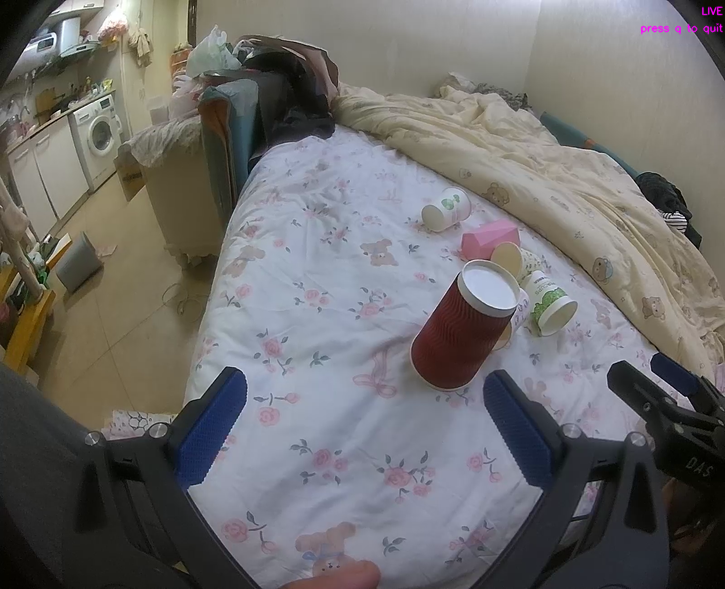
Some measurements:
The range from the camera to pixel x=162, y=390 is 65 cm.
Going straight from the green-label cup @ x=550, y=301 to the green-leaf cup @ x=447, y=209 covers 23 cm.
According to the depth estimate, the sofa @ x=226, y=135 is 41 cm from the camera.
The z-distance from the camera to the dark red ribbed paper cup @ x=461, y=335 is 23 cm.
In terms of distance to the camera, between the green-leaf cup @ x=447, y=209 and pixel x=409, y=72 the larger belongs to pixel x=409, y=72.
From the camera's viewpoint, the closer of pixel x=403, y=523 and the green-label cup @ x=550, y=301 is pixel x=403, y=523.
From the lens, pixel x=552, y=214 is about 46 cm away.
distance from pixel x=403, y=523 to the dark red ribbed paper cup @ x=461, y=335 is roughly 17 cm
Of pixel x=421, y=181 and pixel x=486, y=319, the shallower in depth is pixel x=486, y=319.
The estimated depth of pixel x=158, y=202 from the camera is 69 cm.
